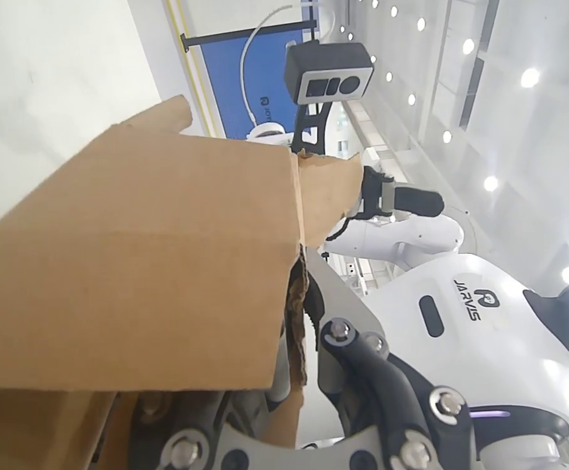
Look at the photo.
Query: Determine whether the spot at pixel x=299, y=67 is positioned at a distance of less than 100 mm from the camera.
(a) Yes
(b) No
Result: b
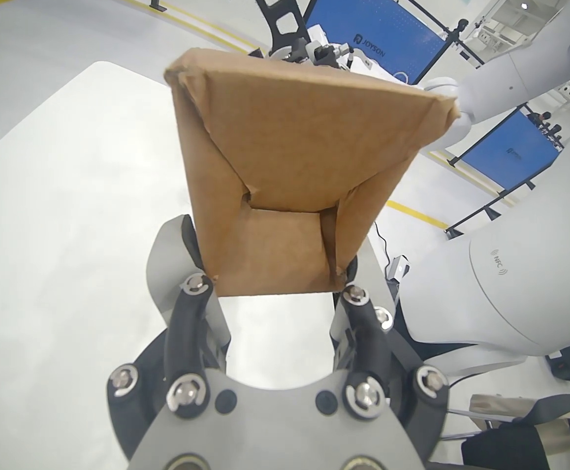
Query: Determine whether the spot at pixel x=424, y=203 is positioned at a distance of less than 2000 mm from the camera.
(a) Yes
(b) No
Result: b
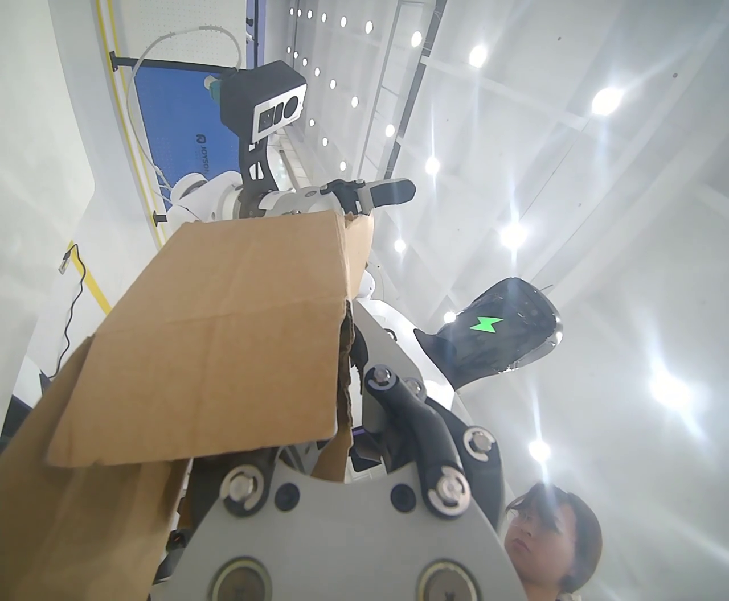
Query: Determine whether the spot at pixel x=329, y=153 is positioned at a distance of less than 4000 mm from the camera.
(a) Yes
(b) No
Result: b
